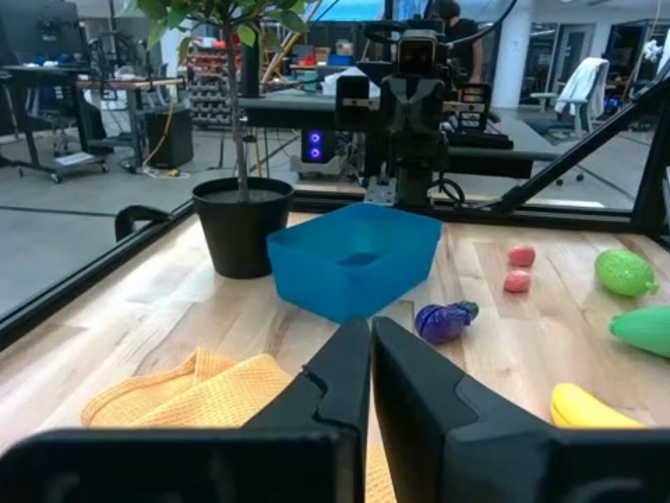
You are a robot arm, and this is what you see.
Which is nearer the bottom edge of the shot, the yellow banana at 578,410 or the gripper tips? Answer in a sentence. The yellow banana at 578,410 is closer to the bottom edge than the gripper tips.
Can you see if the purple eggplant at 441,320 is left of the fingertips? No
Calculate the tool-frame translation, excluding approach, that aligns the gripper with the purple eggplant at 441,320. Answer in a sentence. To center the purple eggplant at 441,320 on the tool axis, the gripper moves 9.9 cm right and 15.5 cm down.
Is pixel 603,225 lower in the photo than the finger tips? No.
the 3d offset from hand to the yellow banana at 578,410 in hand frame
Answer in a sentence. Head 16.5 cm right, 15.4 cm down and 16.3 cm forward.
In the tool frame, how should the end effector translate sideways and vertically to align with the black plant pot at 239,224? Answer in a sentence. Aligning the claw with the black plant pot at 239,224 in gripper coordinates takes 11.8 cm left and 9.2 cm down.
